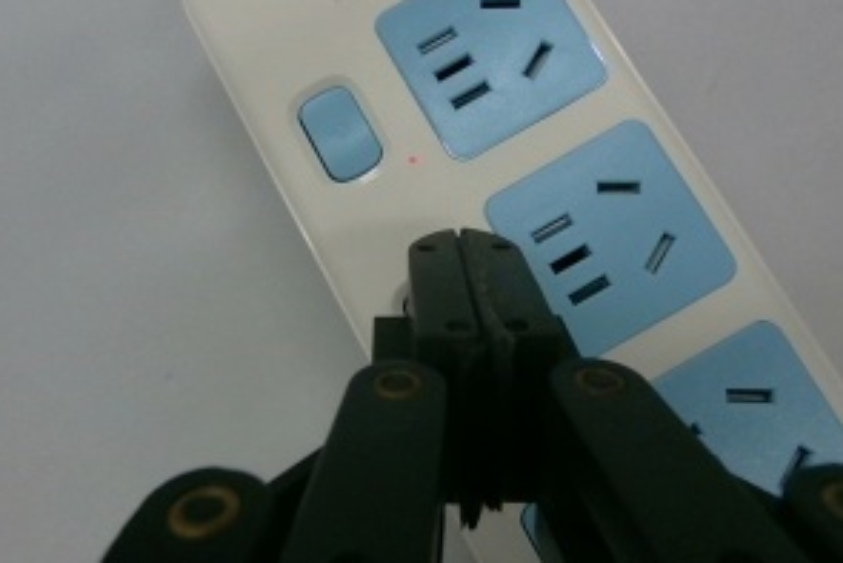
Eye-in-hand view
Width of the small blue rocker switch please. I need it in meters. No need to be exact. Digits only.
0.01
distance from camera to the power strip, in meters? No need to be exact. Digits only.
0.12
How long is the small blue rocker switch in actual size, in meters? No need to be exact. Digits only.
0.02
At what distance from the camera does the small blue rocker switch appear, in meters? No need to be exact. Digits only.
0.12
